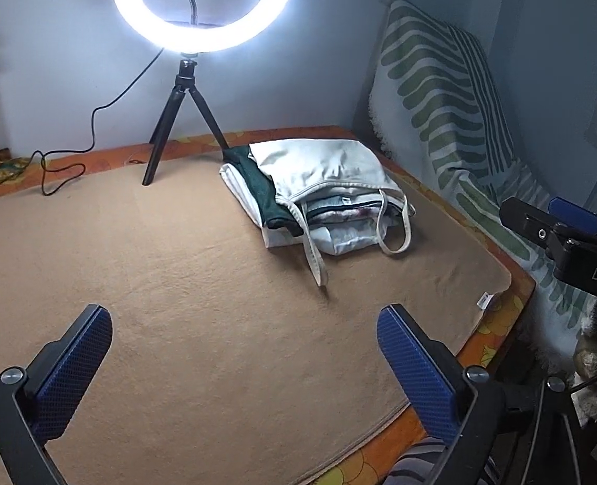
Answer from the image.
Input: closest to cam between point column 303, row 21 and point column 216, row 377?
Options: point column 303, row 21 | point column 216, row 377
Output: point column 216, row 377
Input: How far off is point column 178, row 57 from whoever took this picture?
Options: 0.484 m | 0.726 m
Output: 0.484 m
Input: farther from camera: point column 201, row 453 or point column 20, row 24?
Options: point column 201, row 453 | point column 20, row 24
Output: point column 20, row 24
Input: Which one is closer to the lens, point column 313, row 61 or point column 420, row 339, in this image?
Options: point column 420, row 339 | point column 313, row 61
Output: point column 420, row 339
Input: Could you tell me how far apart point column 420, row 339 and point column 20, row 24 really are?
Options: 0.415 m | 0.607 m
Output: 0.607 m
